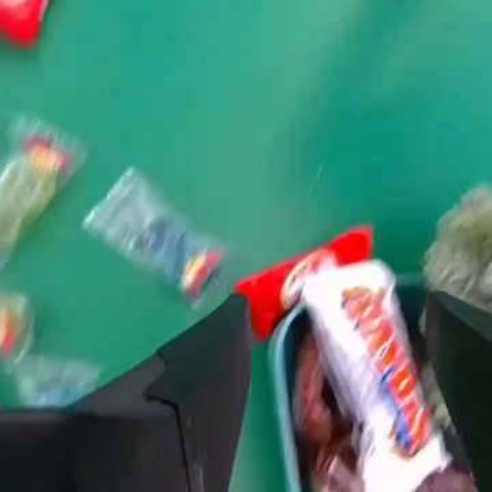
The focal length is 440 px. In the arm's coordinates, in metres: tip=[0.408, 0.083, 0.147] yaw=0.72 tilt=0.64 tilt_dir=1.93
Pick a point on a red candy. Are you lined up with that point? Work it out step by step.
Red candy: pixel (269, 287)
Spot straight below the gripper: (246, 336)
Offset right in the picture: about 0.008 m
Offset up in the picture: about 0.025 m
Picture right, in the arm's axes = (cos(yaw), sin(yaw)) = (cos(0.72), sin(0.72)) = (0.752, 0.659)
Picture up, in the arm's axes = (-sin(yaw), cos(yaw)) = (-0.659, 0.752)
Move = offset right * picture right + offset up * picture up = 0.008 * (0.752, 0.659) + 0.025 * (-0.659, 0.752) = (-0.010, 0.024) m
Goal = tip + move = (0.408, 0.083) + (-0.010, 0.024) = (0.398, 0.107) m
Length of the move = sqrt((-0.010)^2 + 0.024^2) = 0.026 m
Lined up (within 0.02 m)? 0.026 >= 0.02, so no
